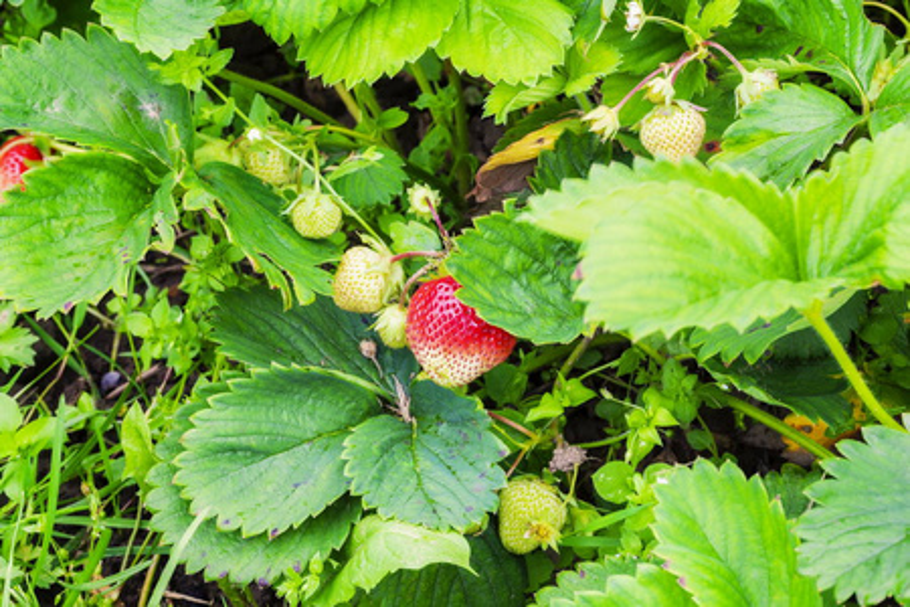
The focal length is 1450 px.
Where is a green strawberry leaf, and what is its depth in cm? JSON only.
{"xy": [621, 179], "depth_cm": 32.4}
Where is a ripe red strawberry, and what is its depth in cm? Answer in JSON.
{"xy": [453, 336], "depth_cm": 39.5}
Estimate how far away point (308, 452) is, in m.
0.408
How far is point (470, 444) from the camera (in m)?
0.405
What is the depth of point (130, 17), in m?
0.407
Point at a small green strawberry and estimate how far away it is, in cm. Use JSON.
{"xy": [530, 514], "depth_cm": 40.3}
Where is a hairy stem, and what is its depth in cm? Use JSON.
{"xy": [769, 421], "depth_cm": 42.9}
